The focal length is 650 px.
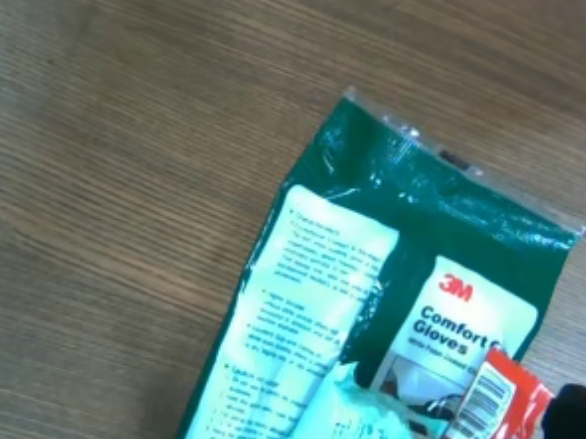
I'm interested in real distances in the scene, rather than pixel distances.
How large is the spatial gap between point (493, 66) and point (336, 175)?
0.10m

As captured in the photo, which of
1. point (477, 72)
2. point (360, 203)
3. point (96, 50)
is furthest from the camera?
point (477, 72)

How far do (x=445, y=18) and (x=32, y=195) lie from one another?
0.20 meters

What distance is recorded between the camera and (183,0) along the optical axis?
0.867ft

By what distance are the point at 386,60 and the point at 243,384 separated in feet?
0.50

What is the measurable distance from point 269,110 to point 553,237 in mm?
142

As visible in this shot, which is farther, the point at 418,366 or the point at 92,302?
the point at 418,366

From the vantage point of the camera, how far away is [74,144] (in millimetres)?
254

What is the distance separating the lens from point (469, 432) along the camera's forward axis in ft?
0.83

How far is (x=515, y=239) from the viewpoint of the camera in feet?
0.99

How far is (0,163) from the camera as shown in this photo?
245 millimetres

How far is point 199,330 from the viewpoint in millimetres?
272

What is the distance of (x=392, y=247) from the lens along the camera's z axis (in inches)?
10.99

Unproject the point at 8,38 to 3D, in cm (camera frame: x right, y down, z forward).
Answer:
(-11.4, -7.3, 24.4)

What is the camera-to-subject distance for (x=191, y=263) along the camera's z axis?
0.887 ft

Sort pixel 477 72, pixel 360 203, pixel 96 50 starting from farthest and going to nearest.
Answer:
pixel 477 72 → pixel 360 203 → pixel 96 50

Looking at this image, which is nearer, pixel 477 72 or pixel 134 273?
pixel 134 273

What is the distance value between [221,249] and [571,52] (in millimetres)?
190

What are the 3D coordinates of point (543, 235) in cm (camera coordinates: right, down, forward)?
(11.1, 0.7, 30.7)

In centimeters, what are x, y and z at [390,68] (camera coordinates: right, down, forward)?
(4.2, -6.7, 29.3)

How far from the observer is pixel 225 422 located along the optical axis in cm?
25.8

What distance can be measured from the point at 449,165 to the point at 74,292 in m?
0.17

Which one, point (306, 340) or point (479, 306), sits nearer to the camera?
point (306, 340)
